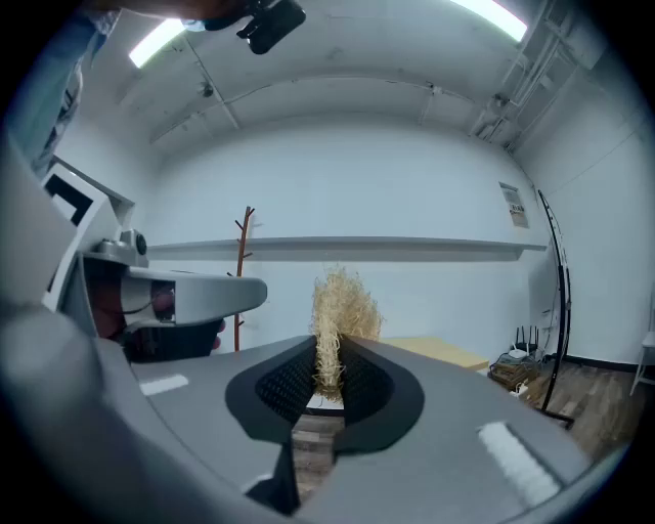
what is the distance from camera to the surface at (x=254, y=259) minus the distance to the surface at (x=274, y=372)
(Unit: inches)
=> ~46.5 inches
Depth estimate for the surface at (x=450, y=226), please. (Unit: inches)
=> ~39.7 inches
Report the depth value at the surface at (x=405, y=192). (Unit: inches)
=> ~43.3 inches
